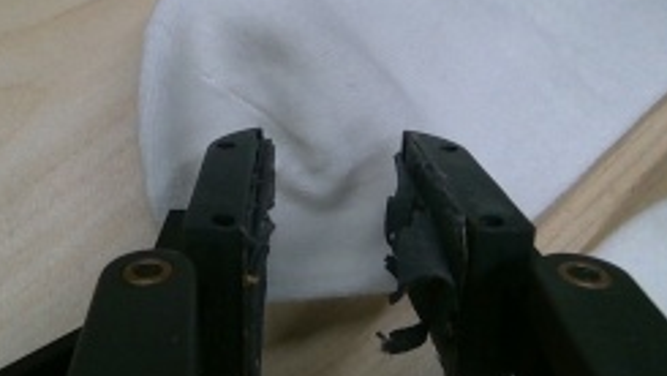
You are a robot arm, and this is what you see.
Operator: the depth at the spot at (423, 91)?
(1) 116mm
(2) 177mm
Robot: 1
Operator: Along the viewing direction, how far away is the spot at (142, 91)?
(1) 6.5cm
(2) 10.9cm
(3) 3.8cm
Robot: 2
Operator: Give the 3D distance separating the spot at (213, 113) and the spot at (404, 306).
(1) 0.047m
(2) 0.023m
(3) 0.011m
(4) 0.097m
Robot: 1
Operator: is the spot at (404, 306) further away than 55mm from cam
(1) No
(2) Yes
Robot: 2
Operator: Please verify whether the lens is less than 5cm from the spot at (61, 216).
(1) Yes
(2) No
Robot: 2
